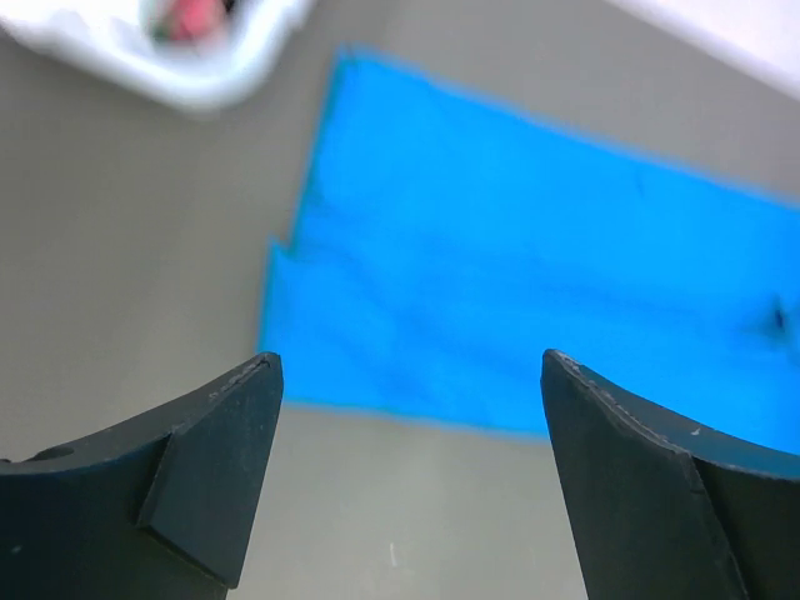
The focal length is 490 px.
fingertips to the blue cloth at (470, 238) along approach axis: 6.9 inches
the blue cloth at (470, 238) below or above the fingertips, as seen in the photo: above
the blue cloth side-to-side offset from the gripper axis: right 1.7 inches
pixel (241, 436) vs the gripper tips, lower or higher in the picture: lower
